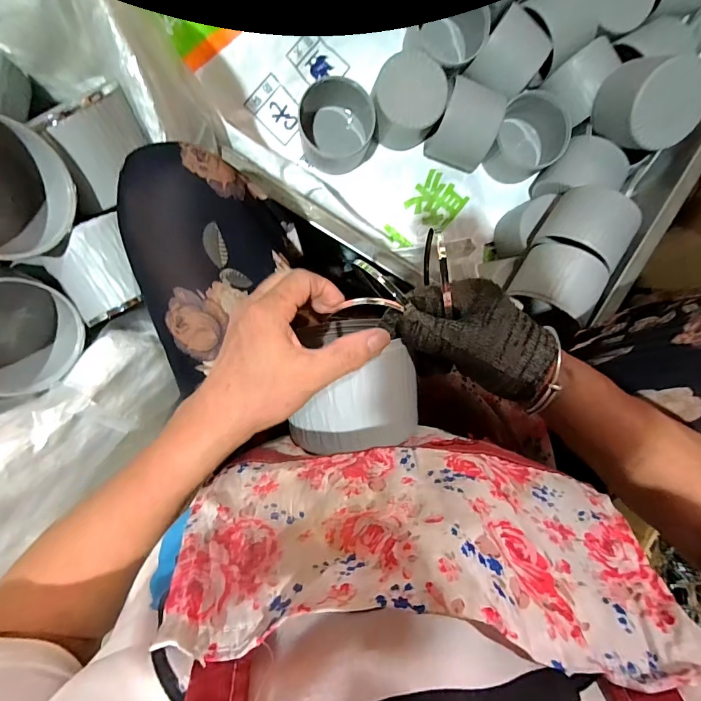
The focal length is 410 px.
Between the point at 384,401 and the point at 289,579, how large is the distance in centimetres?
14.0

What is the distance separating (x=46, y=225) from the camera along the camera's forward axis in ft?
1.229

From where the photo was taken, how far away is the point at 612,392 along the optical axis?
27.2 centimetres

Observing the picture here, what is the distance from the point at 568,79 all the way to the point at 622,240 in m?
0.251

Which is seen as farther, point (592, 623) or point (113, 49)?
point (113, 49)

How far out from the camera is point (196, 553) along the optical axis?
0.640ft

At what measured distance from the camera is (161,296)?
326 millimetres

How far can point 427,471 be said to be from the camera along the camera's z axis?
22.3 centimetres

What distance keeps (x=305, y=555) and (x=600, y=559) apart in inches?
5.32

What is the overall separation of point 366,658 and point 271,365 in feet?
0.496

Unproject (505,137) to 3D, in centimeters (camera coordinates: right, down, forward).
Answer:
(25.9, -35.7, 68.1)

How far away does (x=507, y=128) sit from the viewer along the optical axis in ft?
2.230

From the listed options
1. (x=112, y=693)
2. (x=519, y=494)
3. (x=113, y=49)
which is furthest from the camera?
(x=113, y=49)

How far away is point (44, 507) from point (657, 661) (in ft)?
1.315

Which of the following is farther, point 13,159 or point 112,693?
point 13,159

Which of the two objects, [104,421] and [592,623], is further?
[104,421]

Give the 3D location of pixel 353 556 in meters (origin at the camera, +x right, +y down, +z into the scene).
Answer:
(0.002, 0.090, 0.177)

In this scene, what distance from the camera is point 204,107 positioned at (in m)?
0.450

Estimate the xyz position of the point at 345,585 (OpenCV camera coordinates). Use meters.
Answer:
(-0.002, 0.089, 0.155)

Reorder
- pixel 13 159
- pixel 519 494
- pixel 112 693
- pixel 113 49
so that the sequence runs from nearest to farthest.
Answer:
pixel 112 693, pixel 519 494, pixel 113 49, pixel 13 159

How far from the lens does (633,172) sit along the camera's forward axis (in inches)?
23.98

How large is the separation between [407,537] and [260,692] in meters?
0.074

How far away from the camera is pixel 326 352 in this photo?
25.3 centimetres
